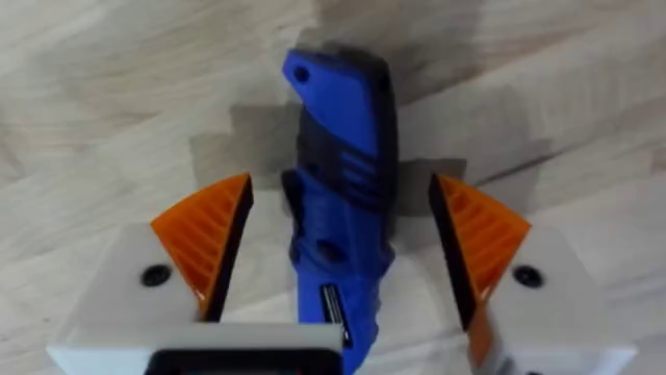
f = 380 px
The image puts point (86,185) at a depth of 22 centimetres.
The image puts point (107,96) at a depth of 20 centimetres.
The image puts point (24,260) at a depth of 24 centimetres.
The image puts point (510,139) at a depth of 21 centimetres.
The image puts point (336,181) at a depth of 18 centimetres.
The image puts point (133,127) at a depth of 20 centimetres.
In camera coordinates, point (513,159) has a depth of 22 centimetres.
